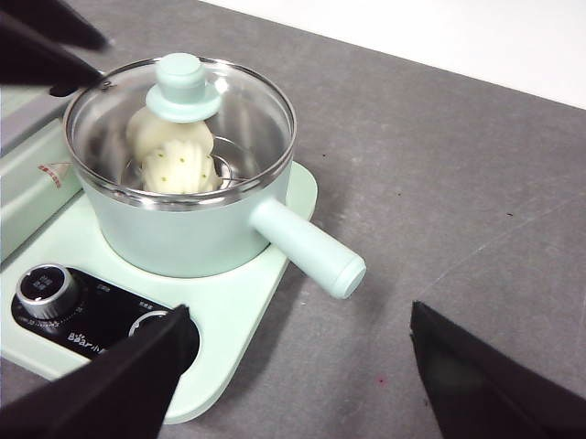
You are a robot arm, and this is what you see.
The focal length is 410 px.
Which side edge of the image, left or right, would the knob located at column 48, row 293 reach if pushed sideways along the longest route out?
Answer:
right
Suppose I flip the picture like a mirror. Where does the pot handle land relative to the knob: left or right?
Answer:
left
